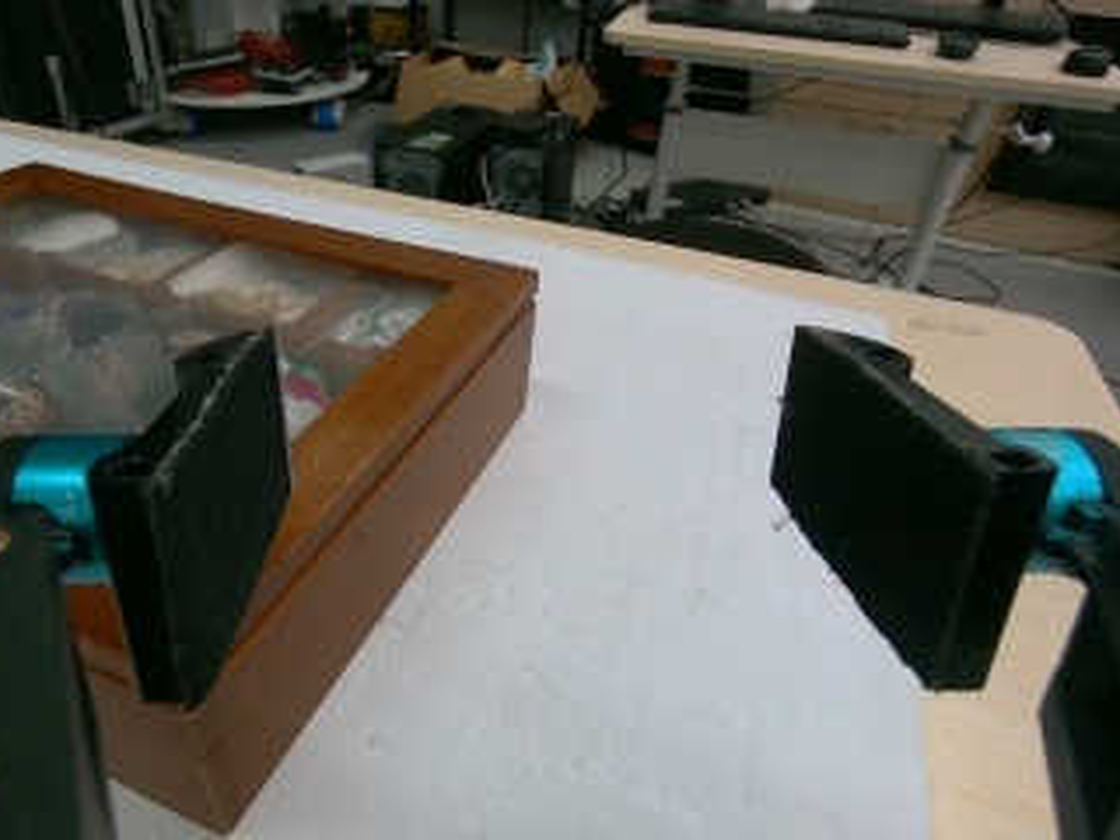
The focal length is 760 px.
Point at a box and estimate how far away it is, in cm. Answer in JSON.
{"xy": [449, 75], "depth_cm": 244.0}
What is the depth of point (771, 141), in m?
1.656
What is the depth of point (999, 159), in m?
2.072
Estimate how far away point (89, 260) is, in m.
0.297
